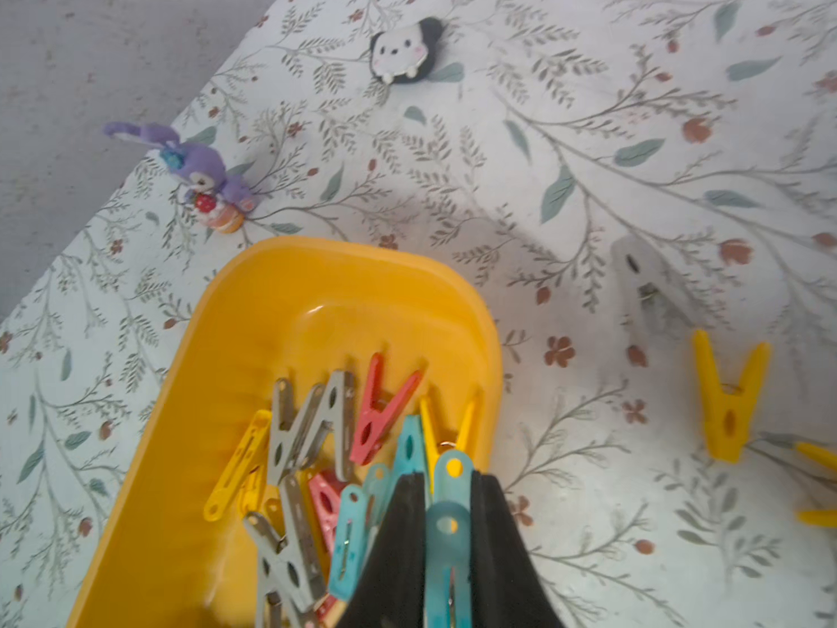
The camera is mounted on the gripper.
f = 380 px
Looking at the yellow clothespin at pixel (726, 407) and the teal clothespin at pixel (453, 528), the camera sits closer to the teal clothespin.
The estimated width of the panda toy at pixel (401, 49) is 5.1 cm.
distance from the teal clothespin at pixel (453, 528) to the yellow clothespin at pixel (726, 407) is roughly 15.8 cm
